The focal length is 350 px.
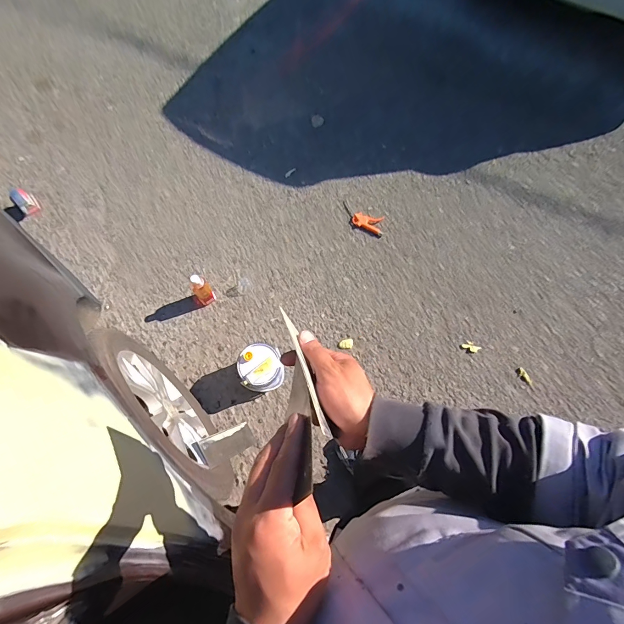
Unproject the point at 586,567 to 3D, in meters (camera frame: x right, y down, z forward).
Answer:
(0.130, 0.122, 0.167)

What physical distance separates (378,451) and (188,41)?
2627mm

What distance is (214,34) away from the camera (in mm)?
2144

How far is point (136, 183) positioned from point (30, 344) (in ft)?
4.634

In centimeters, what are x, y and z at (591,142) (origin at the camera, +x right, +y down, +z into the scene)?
(144.9, -88.1, 182.5)

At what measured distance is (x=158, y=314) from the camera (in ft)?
4.906

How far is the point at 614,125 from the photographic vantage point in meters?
2.057

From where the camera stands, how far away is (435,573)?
0.231 metres

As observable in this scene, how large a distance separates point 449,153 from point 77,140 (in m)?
1.954

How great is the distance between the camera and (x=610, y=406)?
1.358 meters

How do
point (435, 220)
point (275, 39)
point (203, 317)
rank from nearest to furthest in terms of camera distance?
point (203, 317), point (435, 220), point (275, 39)

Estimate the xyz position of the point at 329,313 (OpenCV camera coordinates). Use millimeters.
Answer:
(73, 5, 1498)

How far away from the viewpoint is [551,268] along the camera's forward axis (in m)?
1.565

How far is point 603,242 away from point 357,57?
1.563 meters

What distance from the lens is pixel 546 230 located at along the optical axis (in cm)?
164.0

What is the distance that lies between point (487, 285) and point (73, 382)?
5.017 feet

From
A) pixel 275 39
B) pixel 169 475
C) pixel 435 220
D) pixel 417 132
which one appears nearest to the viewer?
pixel 169 475

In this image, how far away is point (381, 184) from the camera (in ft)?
5.698

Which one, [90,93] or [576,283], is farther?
[90,93]

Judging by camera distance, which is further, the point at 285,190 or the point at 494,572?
the point at 285,190

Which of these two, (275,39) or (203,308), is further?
(275,39)

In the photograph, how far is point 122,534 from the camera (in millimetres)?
464

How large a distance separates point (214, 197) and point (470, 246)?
1229 millimetres
